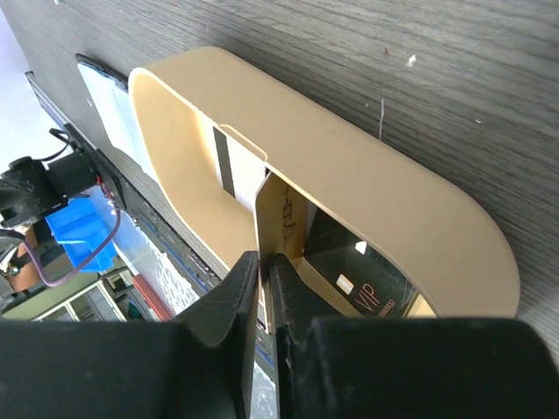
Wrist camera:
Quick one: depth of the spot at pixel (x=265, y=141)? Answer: 123 millimetres
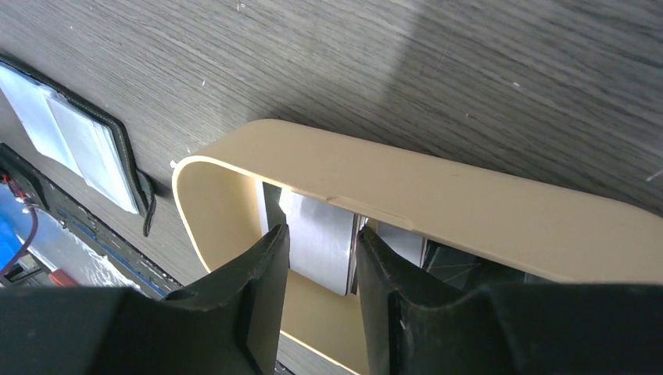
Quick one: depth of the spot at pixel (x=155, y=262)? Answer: 371 millimetres
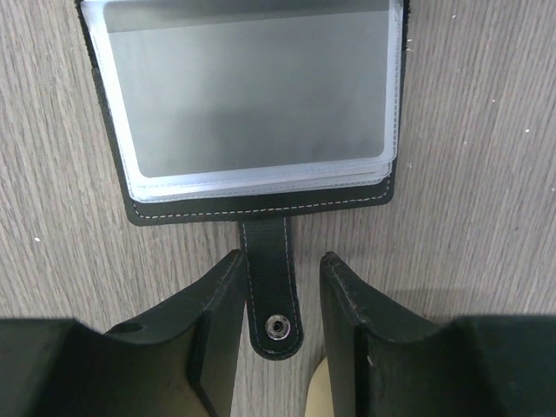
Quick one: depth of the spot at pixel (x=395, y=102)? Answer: 126 millimetres
